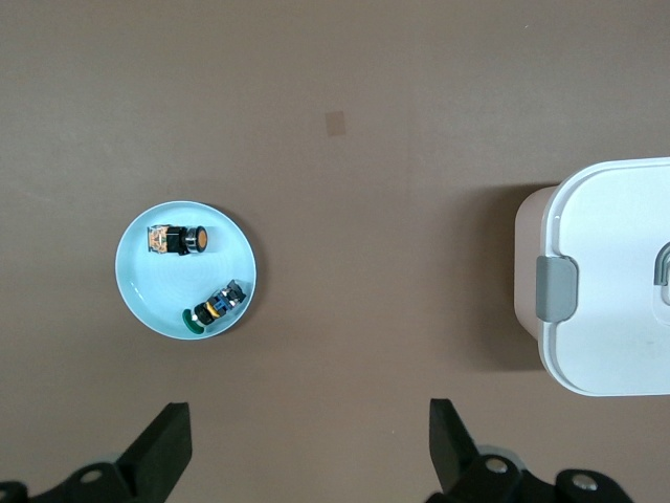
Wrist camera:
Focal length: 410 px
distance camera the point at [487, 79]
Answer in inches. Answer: Roughly 20.0 in from the viewpoint.
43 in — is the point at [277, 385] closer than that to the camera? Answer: Yes
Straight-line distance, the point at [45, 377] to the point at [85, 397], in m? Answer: They're about 0.062 m apart.
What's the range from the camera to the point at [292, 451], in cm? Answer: Maybe 58.5 cm.
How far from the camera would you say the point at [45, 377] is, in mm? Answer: It's about 570 mm away.
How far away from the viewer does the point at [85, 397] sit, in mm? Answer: The depth is 574 mm.
